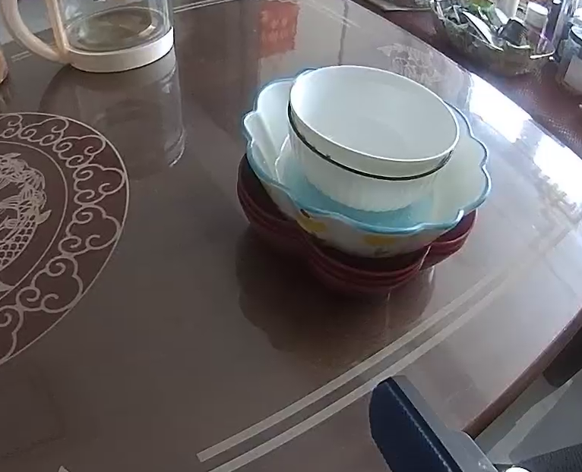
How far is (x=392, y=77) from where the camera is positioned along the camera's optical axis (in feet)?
1.080

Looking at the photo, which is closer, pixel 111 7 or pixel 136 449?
pixel 136 449

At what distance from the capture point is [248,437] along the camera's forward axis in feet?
0.861

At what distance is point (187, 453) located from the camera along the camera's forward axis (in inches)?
9.87

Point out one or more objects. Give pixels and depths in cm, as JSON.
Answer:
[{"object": "table", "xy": [90, 316], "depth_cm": 29.9}, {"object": "stacked bowls", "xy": [367, 172], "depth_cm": 26.4}]

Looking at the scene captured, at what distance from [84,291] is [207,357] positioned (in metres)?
0.104

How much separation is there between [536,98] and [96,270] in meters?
0.751

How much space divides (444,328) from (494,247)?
10.5 cm

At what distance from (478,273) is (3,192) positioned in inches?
16.59

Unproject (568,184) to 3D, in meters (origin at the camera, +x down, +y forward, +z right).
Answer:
(-0.058, 0.464, 0.322)

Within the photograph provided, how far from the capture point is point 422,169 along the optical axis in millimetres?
265

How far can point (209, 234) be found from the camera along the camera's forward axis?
360 millimetres

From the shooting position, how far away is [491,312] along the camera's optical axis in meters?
0.344

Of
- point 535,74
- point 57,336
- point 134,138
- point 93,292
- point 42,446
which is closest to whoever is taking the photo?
point 42,446

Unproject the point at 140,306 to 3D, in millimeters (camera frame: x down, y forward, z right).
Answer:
(49, 311, -103)

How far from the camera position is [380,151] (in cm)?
31.1

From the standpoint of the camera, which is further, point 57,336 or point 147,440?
point 57,336

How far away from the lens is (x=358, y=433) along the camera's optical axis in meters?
0.273
